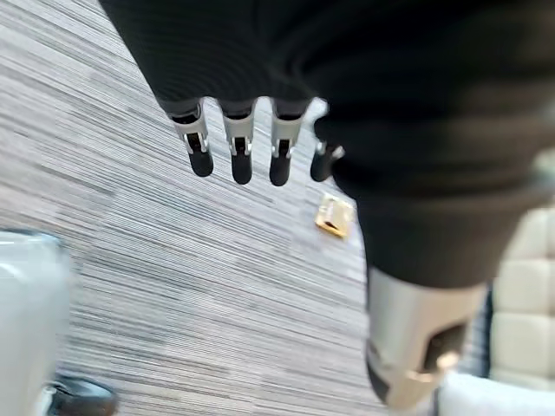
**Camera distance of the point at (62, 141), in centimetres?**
Approx. 55.4 cm.

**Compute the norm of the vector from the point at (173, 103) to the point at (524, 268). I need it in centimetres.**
Approx. 132.2 cm.

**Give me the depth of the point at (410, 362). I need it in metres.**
Approx. 0.061 m.

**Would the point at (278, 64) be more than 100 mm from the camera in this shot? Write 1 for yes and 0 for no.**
0

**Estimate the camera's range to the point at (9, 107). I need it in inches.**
Approx. 20.6 in.

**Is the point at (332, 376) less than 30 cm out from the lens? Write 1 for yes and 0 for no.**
0

